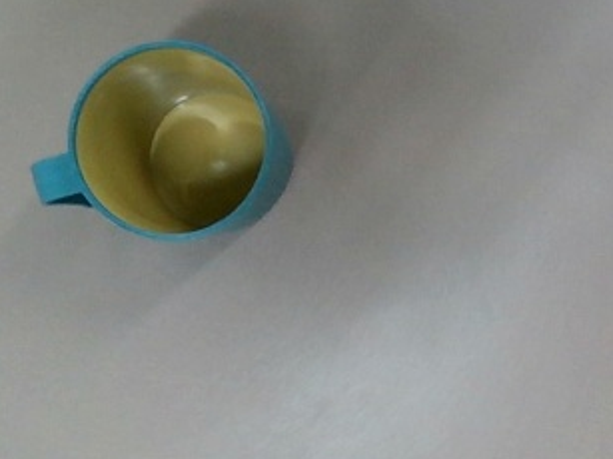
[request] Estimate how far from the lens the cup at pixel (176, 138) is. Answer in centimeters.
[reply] Around 40.9 centimeters.
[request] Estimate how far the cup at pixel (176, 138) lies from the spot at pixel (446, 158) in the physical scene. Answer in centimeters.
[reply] The distance is about 13.8 centimeters.
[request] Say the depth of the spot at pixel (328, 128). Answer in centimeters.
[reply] 40.7 centimeters from the camera.
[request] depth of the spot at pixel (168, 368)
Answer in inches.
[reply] Roughly 16.3 inches from the viewpoint.
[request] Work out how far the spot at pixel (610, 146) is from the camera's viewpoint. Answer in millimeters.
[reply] That's 392 millimeters.
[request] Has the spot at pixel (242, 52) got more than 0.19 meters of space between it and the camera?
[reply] yes
